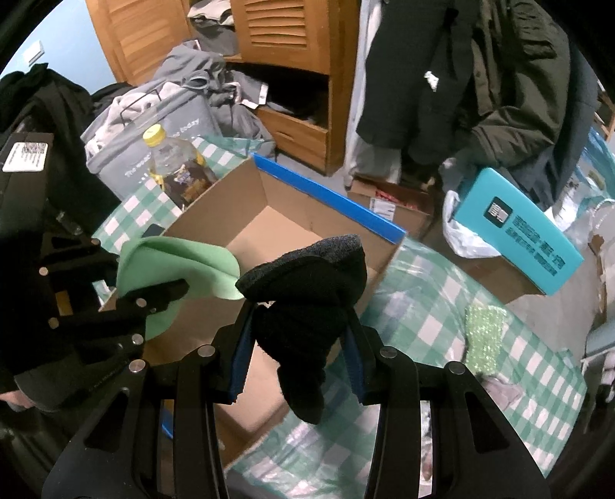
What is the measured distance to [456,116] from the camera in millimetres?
343

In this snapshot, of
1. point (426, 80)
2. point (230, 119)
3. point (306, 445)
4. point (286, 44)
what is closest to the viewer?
point (306, 445)

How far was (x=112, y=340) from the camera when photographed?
0.093m

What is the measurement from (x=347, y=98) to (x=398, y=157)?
0.254 meters

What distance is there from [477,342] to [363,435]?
20.0cm

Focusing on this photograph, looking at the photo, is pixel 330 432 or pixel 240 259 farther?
pixel 240 259

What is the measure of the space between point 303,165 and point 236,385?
37.66 inches

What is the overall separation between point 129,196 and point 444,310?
643mm

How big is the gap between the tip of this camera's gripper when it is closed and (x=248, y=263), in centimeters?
23.2

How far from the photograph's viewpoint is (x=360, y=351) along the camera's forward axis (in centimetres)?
7.7

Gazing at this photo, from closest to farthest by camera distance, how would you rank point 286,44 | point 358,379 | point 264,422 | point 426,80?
1. point 358,379
2. point 264,422
3. point 426,80
4. point 286,44

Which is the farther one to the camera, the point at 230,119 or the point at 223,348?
the point at 230,119

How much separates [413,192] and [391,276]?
48.8 cm

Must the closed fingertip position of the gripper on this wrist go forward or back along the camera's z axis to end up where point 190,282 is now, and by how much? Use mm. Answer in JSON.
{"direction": "forward", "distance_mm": 40}

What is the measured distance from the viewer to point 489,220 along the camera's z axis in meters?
0.353

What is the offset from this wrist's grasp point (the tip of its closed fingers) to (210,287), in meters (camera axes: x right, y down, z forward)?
(-0.072, -0.005, 0.054)

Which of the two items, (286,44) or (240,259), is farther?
(286,44)

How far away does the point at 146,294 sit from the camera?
13.3cm

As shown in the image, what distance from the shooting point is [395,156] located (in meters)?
0.698

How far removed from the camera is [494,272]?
422mm

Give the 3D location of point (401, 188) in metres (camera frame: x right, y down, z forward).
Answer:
(0.330, -0.192, 0.689)

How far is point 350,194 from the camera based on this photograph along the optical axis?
66.9 centimetres

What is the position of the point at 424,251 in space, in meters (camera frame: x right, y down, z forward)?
(0.187, 0.005, 0.315)

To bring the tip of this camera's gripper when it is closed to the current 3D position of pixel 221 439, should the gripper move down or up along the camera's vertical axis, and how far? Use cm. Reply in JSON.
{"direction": "down", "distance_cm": 18.4}

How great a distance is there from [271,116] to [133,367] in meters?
0.941

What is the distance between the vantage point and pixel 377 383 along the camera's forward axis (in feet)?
0.209

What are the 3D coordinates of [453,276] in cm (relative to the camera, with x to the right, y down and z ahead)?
(22.9, 4.2, 29.3)
